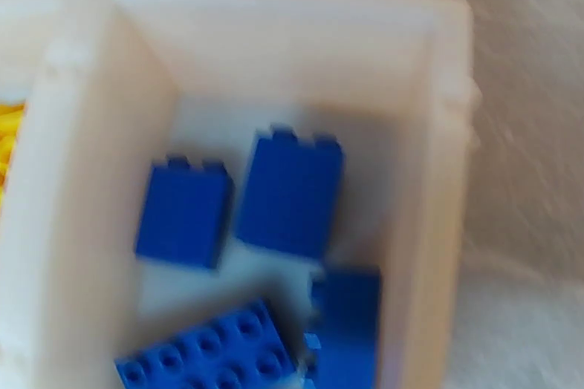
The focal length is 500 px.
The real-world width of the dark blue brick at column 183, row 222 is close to 0.033 meters.
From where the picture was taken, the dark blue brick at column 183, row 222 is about 0.187 meters away.
